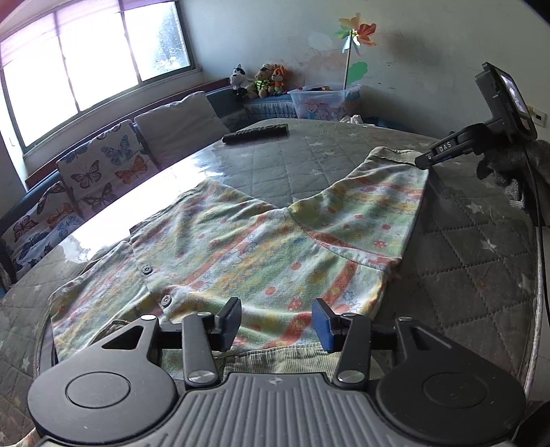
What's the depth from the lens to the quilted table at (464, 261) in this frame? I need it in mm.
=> ~199 mm
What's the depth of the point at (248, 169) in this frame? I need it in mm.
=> ~441 mm
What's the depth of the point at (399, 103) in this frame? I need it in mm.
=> ~1301 mm
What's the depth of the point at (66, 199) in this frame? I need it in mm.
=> ~1215 mm
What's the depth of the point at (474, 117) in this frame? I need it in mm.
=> ~994 mm
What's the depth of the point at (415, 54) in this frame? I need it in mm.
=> ~1016 mm
